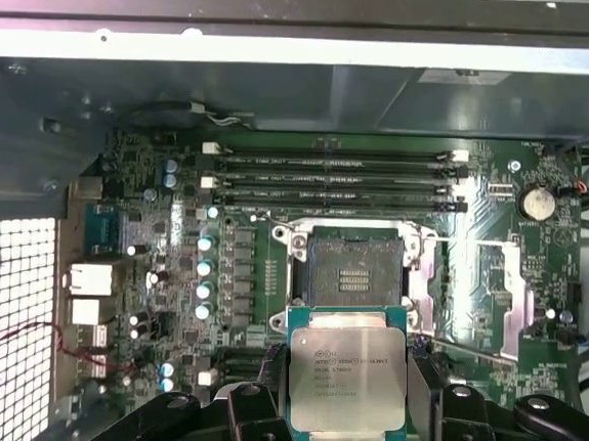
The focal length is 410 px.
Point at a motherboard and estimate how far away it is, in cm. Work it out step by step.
Position in the image: (152, 247)
Opposite edges: (109, 268), (577, 264)
Size in the image = sqrt((577 - 109)^2 + (268 - 264)^2) = 468 px
Physical size: about 28.4 cm
Depth = focal length * physical size / size in the image = 410 * 28.4 / 468 = 24.9 cm
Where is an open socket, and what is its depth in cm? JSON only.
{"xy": [354, 273], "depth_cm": 25.2}
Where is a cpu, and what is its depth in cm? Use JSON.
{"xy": [347, 378], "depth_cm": 14.9}
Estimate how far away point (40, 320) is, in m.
0.21
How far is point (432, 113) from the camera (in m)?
0.20
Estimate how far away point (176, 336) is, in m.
0.25
